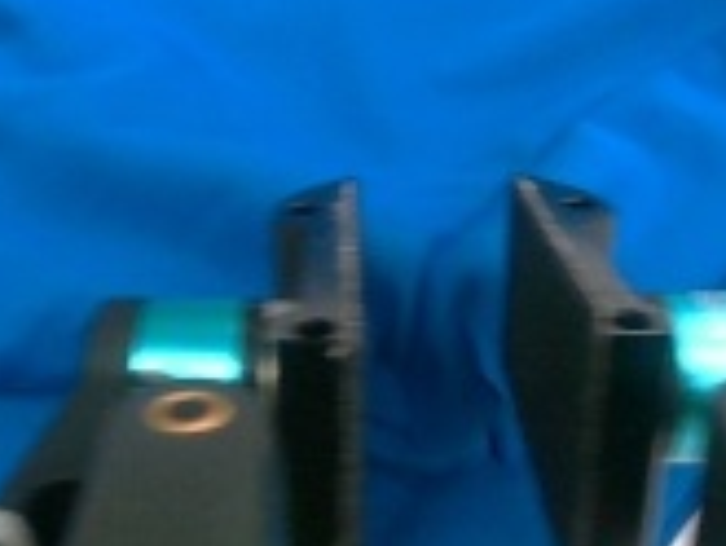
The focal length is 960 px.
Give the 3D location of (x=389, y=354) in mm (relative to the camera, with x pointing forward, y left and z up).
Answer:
(145, -4, -12)

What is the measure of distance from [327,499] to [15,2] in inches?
5.00

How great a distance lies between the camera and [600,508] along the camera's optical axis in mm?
88

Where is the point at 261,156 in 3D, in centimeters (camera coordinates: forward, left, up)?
(15.6, 1.7, 1.9)

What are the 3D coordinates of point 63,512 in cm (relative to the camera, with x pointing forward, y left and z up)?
(6.8, 2.1, -1.7)

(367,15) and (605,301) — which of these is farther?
(367,15)

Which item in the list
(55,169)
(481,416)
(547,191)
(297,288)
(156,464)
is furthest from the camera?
(55,169)

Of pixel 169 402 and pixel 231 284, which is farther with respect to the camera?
pixel 231 284

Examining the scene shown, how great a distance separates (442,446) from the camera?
138mm

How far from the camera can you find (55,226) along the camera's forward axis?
15.4cm

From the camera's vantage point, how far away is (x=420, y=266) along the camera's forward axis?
0.465 feet

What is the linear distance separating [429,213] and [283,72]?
4.1 cm

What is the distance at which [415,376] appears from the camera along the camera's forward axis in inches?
5.61

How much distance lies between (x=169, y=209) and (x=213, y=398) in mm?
86

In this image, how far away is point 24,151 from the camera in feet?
0.526

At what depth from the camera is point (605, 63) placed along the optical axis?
0.552ft

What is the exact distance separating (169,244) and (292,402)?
0.076 metres

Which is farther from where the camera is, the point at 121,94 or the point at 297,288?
the point at 121,94

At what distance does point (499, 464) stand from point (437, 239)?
0.112ft

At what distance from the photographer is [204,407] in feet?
0.236

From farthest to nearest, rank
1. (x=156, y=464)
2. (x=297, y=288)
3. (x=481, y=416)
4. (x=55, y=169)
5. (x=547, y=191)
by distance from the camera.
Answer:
1. (x=55, y=169)
2. (x=481, y=416)
3. (x=547, y=191)
4. (x=297, y=288)
5. (x=156, y=464)

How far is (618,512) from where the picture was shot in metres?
0.088

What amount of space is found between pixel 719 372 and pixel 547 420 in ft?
0.069
